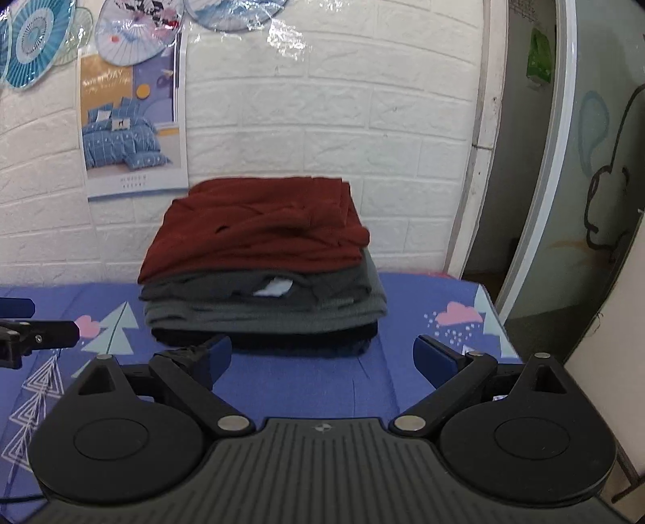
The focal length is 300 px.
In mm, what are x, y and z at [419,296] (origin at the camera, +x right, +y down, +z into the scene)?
(137, 51, 424)

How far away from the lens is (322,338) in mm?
306

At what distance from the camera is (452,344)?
337 mm

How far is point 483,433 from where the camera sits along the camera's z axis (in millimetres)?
48

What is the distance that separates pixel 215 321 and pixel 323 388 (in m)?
0.13

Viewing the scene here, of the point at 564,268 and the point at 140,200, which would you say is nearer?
the point at 140,200

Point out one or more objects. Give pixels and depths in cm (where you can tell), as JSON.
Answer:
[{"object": "bedding poster", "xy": [129, 125], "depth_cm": 34.9}, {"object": "cartoon drawing", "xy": [605, 181]}]

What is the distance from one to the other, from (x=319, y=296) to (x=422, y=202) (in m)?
0.30

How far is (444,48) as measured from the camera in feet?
1.23

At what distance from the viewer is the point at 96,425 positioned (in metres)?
0.04

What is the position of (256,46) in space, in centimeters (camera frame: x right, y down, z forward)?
(-9.9, -30.5, 34.0)

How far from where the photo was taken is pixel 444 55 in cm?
38.1

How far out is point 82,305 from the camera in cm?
36.4

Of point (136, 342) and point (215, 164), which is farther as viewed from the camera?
point (215, 164)

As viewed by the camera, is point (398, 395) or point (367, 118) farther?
point (367, 118)

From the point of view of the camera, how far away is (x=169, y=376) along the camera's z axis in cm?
7.1

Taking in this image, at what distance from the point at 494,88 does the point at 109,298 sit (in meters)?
0.73

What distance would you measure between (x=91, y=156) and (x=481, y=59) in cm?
67.8
